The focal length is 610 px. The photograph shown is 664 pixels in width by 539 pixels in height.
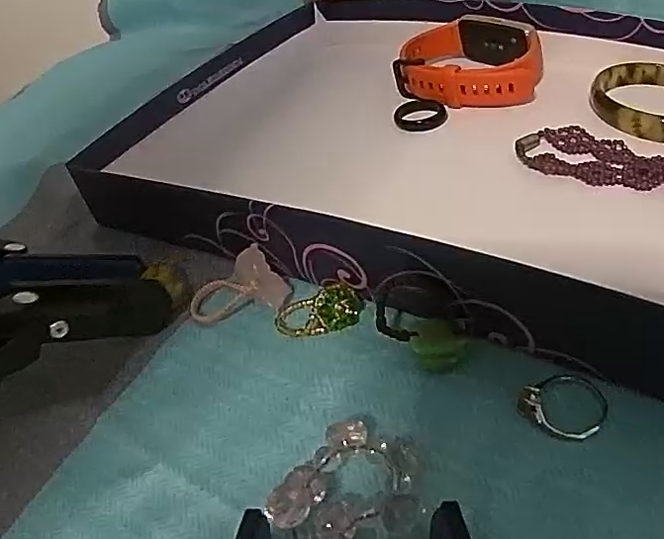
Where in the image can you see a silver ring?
(566,407)

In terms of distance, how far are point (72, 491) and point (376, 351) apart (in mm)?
95

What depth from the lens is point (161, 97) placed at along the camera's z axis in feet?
0.907

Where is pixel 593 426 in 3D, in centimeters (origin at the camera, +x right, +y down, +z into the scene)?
(6.2, 3.5, 13.1)

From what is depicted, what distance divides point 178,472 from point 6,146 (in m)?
0.339

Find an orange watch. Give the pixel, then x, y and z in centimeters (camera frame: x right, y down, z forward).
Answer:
[472, 74], at (5.8, -8.3, 24.2)

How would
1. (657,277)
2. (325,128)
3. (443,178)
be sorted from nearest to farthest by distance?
(657,277), (443,178), (325,128)

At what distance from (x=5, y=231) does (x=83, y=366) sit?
13.5 centimetres

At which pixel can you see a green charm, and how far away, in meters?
(437,351), 0.152 meters

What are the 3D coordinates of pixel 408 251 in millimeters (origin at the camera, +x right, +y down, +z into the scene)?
(19, -5, 152)

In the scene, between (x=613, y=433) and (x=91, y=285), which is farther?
(x=91, y=285)

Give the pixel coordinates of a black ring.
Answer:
(420, 116)

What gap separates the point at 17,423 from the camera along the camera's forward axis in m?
0.179

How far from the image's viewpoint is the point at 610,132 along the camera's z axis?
220 millimetres

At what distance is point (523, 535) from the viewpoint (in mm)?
116

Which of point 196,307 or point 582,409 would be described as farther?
point 196,307

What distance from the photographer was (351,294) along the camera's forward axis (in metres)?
0.179

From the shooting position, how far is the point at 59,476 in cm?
15.8

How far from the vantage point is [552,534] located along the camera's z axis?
114mm

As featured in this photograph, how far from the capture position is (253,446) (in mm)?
151

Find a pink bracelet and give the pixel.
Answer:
(244,287)

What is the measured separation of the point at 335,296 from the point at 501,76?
0.128 m

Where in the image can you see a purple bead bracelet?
[616,163]
